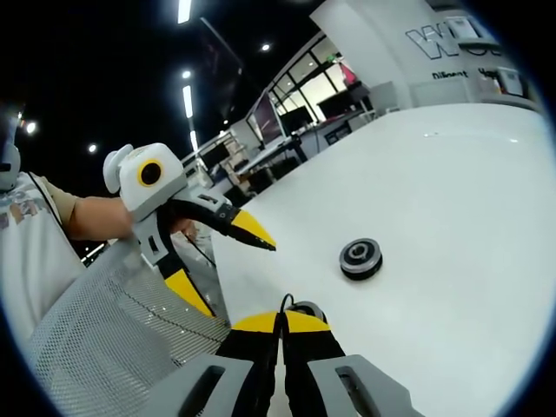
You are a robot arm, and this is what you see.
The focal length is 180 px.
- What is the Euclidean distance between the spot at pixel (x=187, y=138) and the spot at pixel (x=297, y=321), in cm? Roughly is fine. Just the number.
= 490
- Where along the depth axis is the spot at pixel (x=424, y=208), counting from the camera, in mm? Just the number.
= 174
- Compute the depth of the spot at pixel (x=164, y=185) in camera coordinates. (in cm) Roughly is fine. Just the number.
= 16
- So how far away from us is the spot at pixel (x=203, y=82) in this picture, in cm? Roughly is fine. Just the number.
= 230
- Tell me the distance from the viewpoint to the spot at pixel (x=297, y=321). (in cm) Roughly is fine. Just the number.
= 9
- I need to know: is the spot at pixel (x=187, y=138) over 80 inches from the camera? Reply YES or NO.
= YES.
